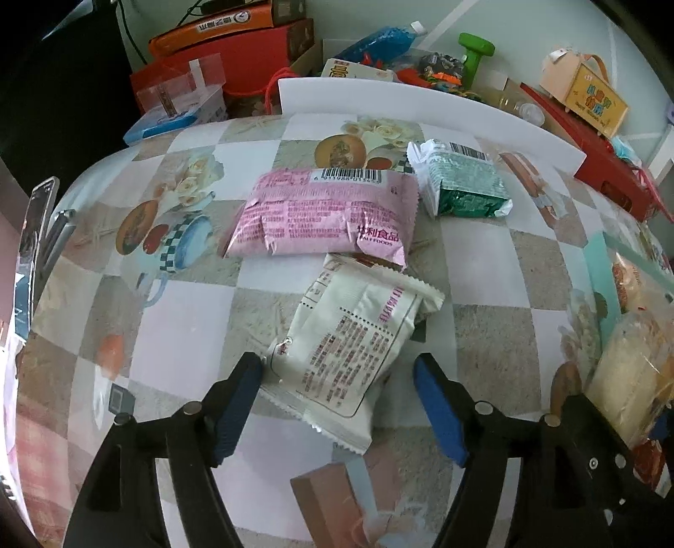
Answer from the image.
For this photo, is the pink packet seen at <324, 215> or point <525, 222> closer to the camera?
The pink packet seen at <324, 215>.
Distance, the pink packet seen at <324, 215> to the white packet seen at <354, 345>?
63mm.
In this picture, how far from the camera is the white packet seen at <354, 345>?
109mm.
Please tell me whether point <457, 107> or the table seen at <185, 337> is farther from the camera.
Point <457, 107>.
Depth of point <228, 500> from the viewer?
89mm.
